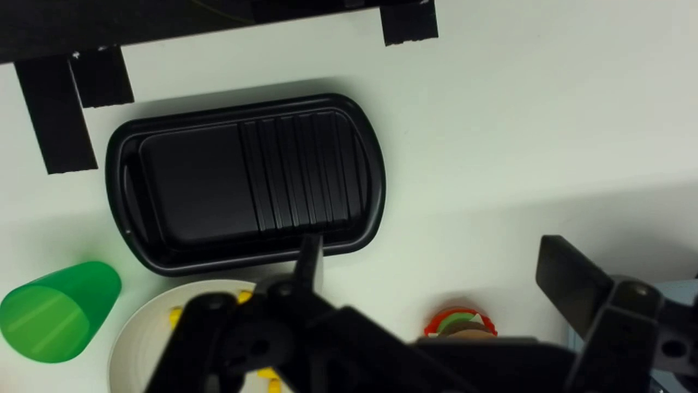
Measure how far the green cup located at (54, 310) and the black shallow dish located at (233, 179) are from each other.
8.6 in
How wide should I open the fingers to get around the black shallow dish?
6.0 in
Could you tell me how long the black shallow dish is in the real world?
10.1 in
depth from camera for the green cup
15.6 in
